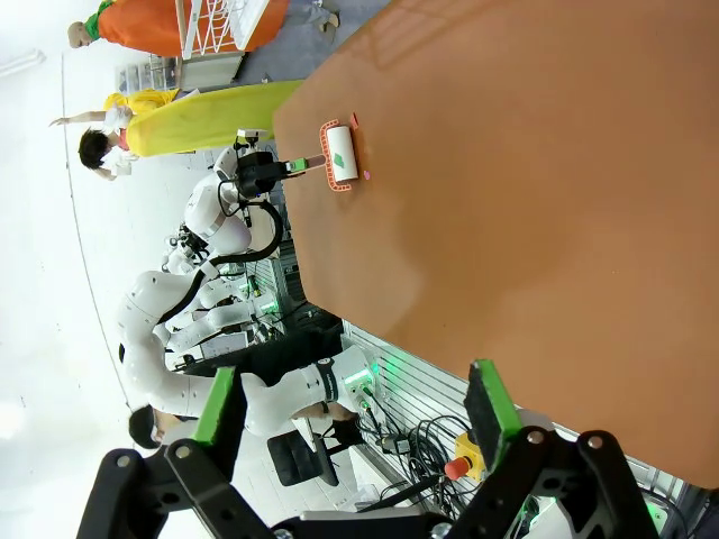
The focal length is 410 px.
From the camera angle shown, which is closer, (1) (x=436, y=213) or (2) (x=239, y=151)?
(1) (x=436, y=213)

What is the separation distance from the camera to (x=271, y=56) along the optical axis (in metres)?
2.955

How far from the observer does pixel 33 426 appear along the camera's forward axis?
261.5 centimetres

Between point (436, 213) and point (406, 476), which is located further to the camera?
point (406, 476)

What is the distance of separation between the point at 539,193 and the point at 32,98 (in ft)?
13.148

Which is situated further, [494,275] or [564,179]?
[494,275]

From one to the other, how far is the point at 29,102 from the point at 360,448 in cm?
377.9

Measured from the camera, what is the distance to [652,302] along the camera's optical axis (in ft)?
1.000

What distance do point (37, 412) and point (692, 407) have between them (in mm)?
4108

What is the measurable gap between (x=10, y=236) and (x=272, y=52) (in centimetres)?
272.1

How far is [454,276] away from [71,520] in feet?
13.954

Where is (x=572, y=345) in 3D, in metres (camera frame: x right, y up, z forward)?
(0.235, -0.075, 0.405)

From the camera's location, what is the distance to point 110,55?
9.122ft

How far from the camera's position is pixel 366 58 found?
0.633 m

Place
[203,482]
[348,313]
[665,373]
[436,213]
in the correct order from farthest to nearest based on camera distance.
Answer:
[348,313]
[436,213]
[665,373]
[203,482]

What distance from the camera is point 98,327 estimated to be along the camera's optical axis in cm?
294.8

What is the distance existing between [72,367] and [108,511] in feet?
12.278

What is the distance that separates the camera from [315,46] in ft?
7.417

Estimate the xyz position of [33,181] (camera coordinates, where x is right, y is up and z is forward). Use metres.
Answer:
(-2.782, 0.818, 2.586)

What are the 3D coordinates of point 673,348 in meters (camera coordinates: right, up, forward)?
(0.285, -0.065, 0.288)

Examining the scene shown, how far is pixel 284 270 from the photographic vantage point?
7.024 ft

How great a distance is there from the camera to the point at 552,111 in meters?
0.356

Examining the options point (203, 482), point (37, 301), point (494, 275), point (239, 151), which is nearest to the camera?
point (203, 482)
